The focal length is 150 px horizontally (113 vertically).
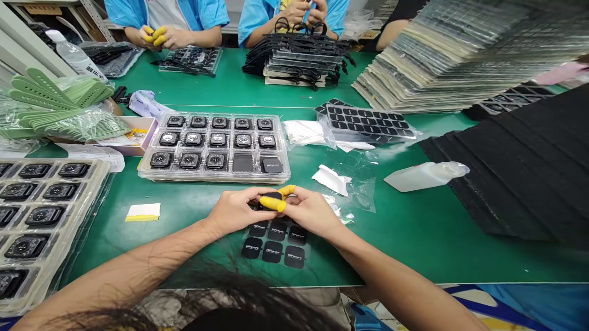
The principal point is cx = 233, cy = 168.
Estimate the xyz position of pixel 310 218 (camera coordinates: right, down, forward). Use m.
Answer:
(0.121, 0.104, 0.230)

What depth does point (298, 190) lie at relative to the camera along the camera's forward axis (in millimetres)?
261

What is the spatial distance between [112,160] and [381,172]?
669 mm

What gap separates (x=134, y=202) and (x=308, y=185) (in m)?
0.391

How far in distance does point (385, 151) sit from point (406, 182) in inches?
5.79

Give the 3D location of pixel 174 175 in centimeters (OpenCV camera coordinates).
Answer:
(-12.0, 2.0, 29.6)

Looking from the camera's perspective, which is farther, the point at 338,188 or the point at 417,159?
the point at 417,159

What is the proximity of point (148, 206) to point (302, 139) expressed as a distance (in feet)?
1.401

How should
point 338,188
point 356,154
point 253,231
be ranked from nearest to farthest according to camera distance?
1. point 253,231
2. point 338,188
3. point 356,154

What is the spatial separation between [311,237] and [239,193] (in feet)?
0.636

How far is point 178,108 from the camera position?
0.470 metres

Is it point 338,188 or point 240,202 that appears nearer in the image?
point 240,202

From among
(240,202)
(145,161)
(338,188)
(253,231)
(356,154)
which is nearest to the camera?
(240,202)

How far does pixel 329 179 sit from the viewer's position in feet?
1.132

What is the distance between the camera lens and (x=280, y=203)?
251 mm

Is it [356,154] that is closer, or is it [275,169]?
[275,169]

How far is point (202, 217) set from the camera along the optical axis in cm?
29.9

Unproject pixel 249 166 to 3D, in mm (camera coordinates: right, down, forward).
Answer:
(33, -4, 307)

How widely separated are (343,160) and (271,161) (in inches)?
9.14

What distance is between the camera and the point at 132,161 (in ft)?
1.191

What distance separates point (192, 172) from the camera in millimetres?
298

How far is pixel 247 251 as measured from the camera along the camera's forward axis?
0.257 m

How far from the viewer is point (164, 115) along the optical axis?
14.62 inches
